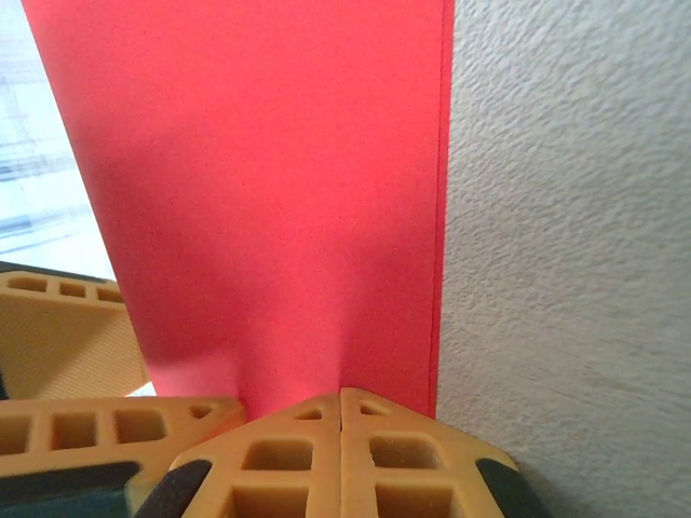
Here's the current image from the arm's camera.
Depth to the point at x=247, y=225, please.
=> Roughly 0.088 m
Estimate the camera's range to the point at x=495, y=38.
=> Roughly 0.046 m
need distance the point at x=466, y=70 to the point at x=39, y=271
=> Roughly 0.148 m
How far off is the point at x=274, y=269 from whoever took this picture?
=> Roughly 0.089 m
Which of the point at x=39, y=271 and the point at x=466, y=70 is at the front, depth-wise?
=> The point at x=466, y=70
